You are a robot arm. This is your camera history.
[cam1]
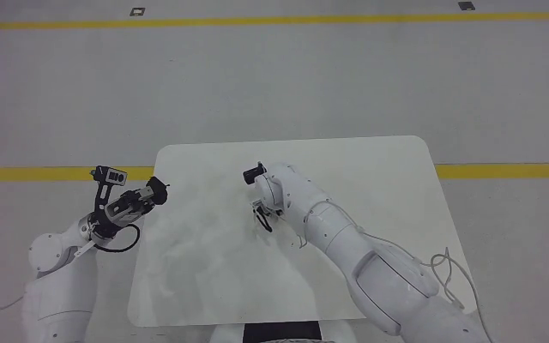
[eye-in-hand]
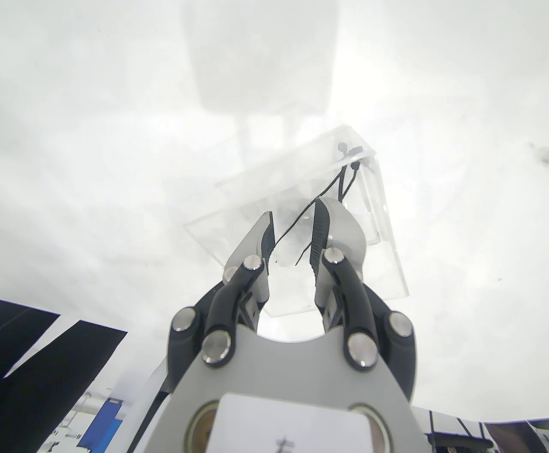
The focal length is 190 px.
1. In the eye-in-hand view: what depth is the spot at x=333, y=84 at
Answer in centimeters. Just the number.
9.2
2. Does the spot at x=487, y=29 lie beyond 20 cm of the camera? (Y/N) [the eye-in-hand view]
N
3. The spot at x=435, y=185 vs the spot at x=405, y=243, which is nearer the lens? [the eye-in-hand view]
spot at x=435, y=185
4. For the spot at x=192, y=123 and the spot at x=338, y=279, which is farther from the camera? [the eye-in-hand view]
spot at x=192, y=123
